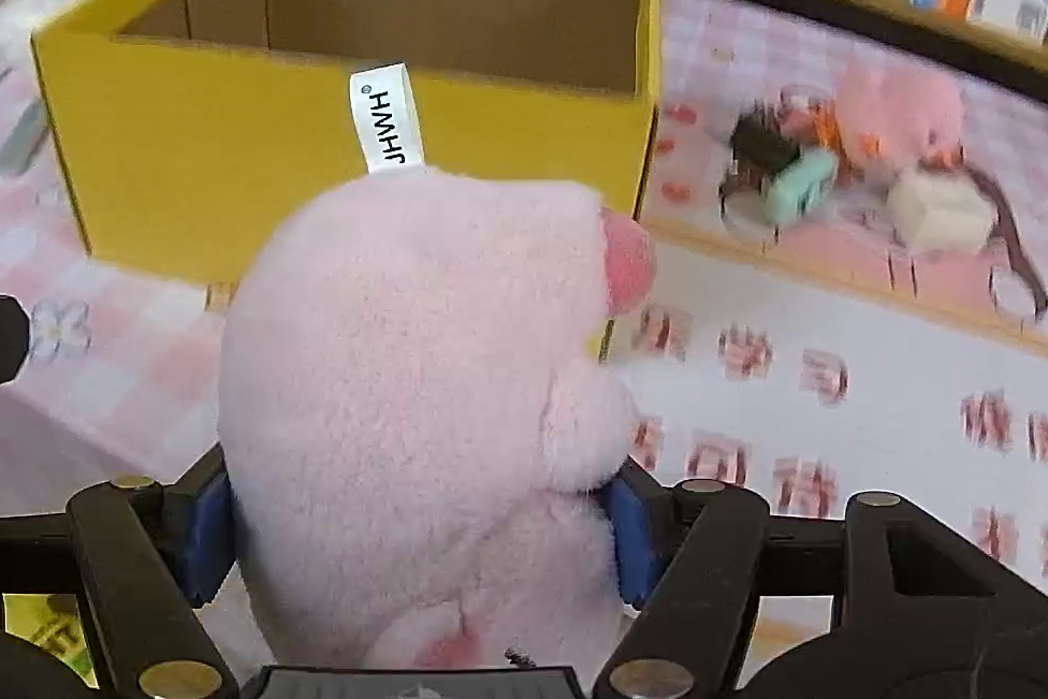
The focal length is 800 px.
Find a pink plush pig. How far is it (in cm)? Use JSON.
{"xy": [422, 423], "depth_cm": 10.3}
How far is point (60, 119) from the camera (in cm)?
30.9
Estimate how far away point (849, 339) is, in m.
0.325
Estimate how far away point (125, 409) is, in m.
0.294
